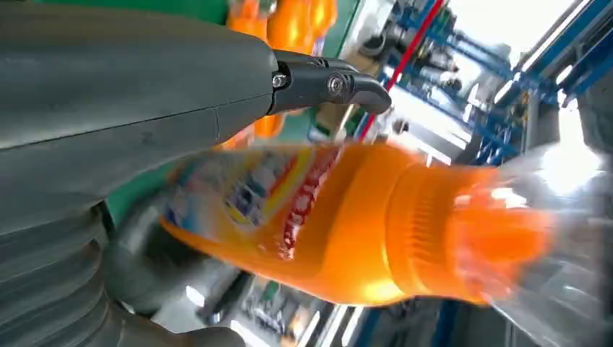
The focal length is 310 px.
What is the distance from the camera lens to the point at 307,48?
1.757 ft

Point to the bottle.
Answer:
(348,217)

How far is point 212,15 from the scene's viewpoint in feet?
1.212
